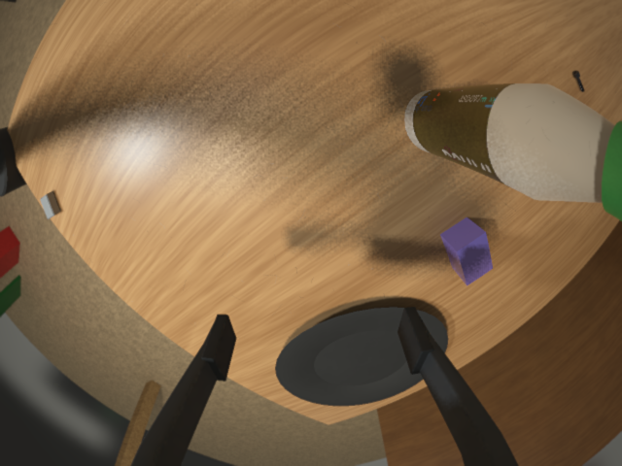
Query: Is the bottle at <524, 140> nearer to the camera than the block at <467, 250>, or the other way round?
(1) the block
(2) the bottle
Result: 2
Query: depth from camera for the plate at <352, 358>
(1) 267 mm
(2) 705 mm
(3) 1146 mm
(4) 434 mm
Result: 1
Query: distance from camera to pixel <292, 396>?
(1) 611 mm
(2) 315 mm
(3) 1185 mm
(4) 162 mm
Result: 2
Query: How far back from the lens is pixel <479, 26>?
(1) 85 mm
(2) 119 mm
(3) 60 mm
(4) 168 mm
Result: 2
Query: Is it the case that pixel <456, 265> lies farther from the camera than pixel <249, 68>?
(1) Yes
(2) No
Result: 1
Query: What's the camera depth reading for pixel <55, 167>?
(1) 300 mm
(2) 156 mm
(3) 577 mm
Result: 2
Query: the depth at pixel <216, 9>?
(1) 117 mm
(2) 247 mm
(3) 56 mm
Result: 1
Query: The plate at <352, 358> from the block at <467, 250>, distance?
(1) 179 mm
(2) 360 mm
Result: 1
